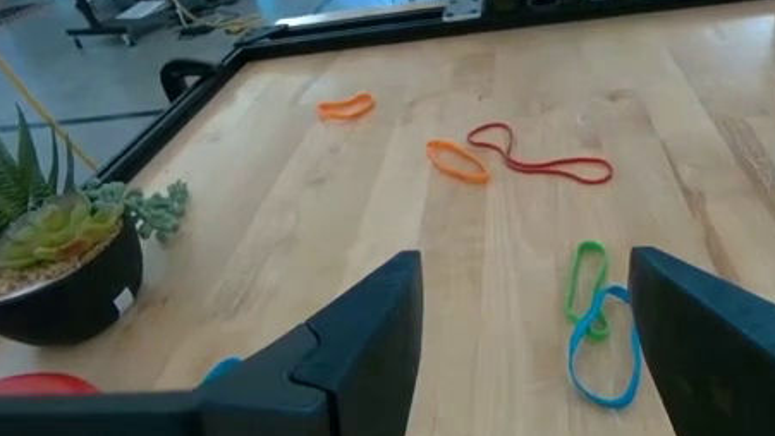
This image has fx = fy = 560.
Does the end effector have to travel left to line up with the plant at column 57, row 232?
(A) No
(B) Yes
B

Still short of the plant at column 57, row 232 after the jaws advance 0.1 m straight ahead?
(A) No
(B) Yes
B

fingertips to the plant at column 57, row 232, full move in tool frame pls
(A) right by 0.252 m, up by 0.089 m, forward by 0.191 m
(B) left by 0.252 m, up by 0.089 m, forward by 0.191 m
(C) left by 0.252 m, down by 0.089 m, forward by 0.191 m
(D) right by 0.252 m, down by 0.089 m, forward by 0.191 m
C

